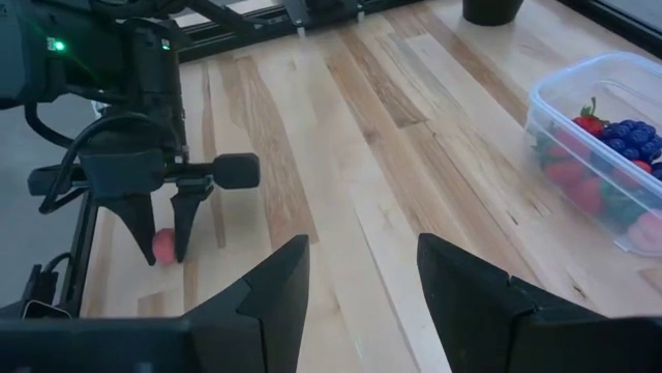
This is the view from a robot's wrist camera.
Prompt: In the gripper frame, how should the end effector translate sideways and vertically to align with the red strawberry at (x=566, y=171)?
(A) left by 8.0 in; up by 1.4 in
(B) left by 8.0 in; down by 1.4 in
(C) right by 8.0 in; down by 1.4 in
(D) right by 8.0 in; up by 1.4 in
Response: C

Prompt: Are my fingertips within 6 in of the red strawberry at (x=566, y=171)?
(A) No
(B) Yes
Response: A

